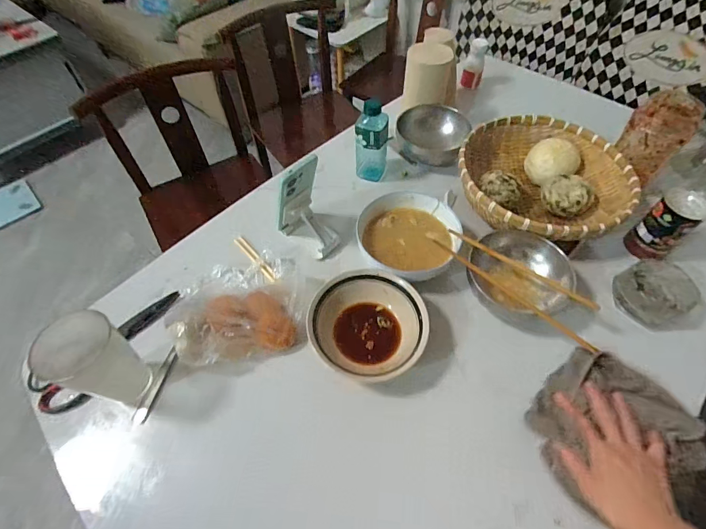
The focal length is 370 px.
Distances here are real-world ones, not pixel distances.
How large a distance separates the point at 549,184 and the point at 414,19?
137.8 centimetres

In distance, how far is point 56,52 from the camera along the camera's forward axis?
1.90 m

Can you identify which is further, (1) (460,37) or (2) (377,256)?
(1) (460,37)

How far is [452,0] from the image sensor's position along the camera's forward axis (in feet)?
4.98

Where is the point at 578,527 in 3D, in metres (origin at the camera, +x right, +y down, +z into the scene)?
(0.259, 0.303, 0.427)

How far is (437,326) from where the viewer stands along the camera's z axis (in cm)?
58.2

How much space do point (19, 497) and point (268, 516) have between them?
42.16 inches

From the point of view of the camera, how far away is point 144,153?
1482mm

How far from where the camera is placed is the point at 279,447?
1.645ft

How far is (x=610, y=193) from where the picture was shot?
71.4cm

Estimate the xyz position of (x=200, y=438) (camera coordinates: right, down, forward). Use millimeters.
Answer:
(-206, 236, 503)

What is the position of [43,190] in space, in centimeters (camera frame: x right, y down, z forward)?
(-148.2, -35.4, 177.7)

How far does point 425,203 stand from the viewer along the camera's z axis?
0.67 metres

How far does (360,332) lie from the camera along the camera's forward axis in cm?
56.7

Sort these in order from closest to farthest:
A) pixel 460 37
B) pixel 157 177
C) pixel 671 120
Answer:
1. pixel 671 120
2. pixel 460 37
3. pixel 157 177

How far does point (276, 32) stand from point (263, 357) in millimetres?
1262

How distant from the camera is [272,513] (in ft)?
1.52

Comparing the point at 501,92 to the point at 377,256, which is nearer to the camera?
the point at 377,256

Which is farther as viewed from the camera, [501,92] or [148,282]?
[501,92]

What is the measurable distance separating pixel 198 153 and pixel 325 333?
1012 mm

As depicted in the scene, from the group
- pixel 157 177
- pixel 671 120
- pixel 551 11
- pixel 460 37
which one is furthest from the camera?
pixel 157 177

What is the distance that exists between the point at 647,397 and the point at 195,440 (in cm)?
62.1

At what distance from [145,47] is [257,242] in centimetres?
235.5
